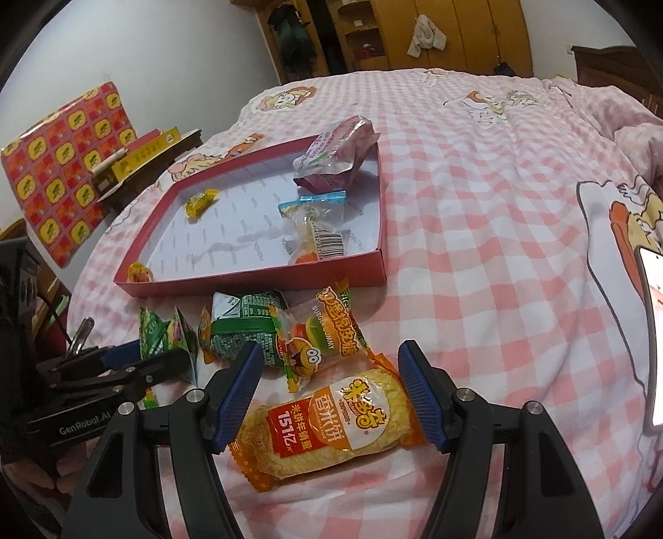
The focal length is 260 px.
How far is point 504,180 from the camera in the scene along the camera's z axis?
0.176m

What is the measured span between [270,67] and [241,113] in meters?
2.514

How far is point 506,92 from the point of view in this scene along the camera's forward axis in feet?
1.584

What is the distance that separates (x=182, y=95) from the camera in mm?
1333

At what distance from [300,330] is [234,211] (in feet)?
0.586

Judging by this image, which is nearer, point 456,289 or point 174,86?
point 456,289

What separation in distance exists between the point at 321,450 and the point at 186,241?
251 millimetres

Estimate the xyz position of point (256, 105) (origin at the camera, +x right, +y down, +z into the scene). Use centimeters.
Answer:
(-32.3, -73.5, 86.8)

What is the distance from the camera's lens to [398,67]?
1.885 meters

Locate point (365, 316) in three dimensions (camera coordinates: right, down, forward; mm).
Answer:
(19, 22, 147)

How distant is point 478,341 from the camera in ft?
0.380

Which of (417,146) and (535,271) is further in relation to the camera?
(417,146)

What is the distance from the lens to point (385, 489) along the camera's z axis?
8.4 cm

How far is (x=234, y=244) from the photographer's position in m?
0.219

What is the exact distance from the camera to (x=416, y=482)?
0.081 m

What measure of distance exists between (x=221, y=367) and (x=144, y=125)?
1855mm

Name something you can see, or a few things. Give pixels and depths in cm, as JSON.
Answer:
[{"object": "burger gummy packet", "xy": [319, 340], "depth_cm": 12.8}, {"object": "green-wrapped snack", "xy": [245, 328], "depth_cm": 13.6}, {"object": "orange rice-cracker pack", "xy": [327, 427], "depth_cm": 9.7}]
